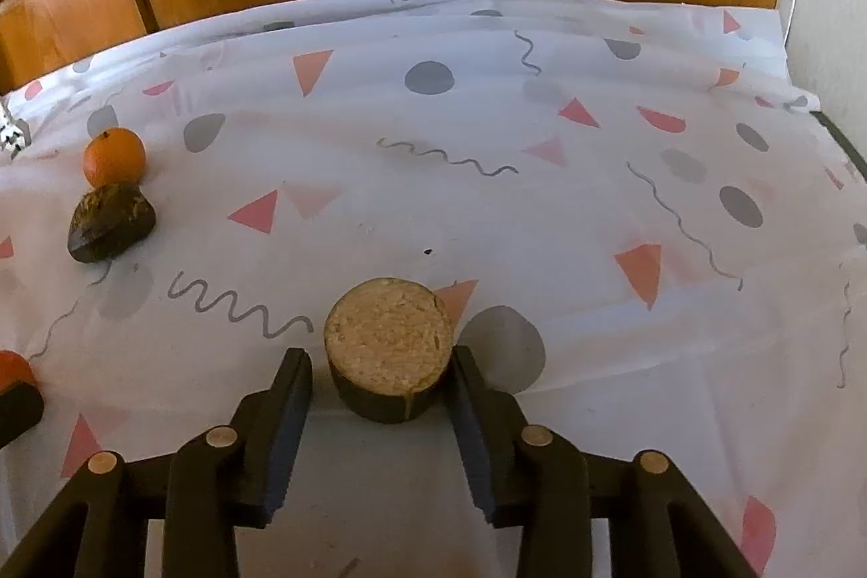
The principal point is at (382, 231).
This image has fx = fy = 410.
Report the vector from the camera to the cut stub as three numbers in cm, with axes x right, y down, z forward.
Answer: [0.4, 2.2, 10.4]
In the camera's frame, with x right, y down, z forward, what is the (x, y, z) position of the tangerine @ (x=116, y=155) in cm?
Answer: [-14.1, -5.0, 18.7]
